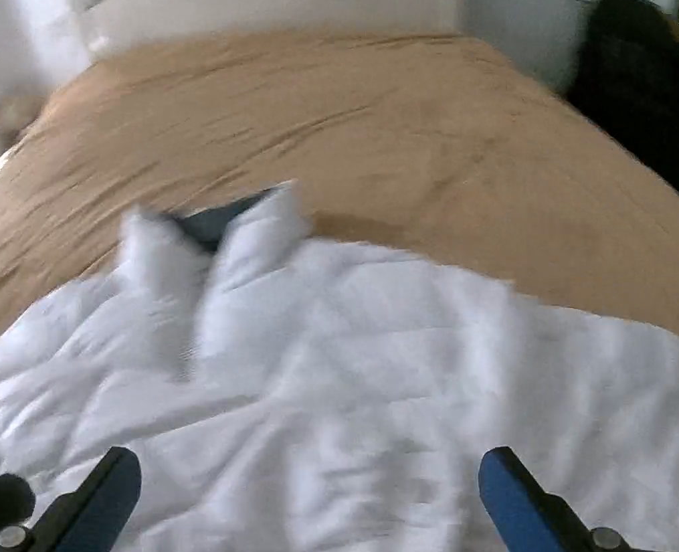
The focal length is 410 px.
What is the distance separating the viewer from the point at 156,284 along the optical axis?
0.366 m

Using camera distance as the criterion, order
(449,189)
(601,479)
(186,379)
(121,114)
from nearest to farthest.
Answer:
(601,479) → (186,379) → (449,189) → (121,114)

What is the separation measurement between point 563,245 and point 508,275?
0.101 m

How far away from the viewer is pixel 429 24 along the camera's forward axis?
1.348 metres

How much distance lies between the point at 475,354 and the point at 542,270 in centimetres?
15.8

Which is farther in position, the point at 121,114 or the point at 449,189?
the point at 121,114

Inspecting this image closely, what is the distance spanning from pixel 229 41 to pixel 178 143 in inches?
31.42

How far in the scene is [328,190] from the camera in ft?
1.692

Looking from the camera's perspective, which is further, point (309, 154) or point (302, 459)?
point (309, 154)

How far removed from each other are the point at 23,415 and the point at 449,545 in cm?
35.1

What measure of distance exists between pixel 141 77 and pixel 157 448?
128.3 cm

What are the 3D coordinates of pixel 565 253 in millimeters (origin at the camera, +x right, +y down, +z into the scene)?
(247, -31, 400)

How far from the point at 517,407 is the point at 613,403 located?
86 mm

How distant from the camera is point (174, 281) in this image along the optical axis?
1.220 feet

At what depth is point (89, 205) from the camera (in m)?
0.563

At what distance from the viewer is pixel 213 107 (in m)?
0.839

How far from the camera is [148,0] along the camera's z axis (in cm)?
116.6

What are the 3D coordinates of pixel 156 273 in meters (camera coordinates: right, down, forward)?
(-0.178, -0.006, 0.372)

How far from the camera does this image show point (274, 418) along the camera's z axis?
0.884ft

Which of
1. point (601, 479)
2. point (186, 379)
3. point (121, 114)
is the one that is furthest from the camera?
point (121, 114)

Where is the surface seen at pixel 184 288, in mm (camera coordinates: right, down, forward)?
(-147, 9, 372)

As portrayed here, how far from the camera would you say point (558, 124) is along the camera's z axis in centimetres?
71.9

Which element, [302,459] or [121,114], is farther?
[121,114]
